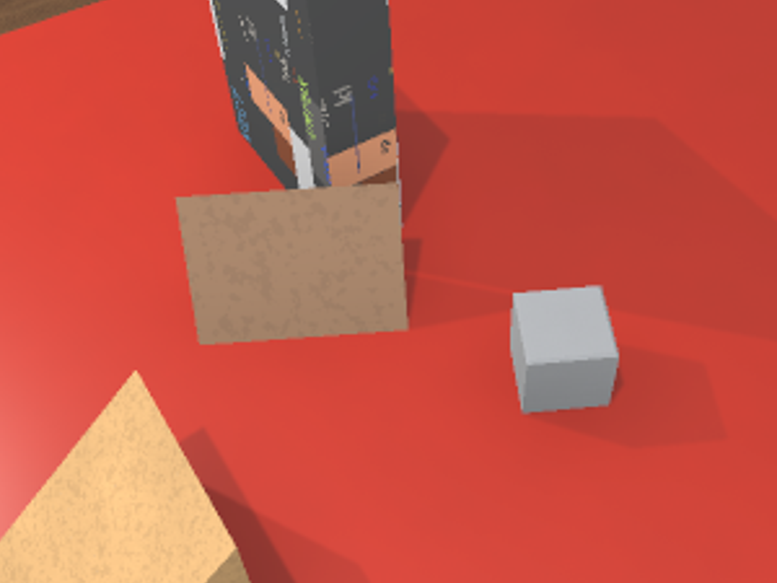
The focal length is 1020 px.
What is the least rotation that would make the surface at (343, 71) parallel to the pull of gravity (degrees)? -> About 0 degrees
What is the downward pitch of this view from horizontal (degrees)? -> About 50 degrees
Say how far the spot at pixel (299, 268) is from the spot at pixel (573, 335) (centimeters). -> About 10.6 cm
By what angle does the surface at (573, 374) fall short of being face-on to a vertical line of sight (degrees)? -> About 89 degrees
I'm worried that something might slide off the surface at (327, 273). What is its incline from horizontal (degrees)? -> About 59 degrees
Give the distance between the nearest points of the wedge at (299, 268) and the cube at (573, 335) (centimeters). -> About 3.9 cm
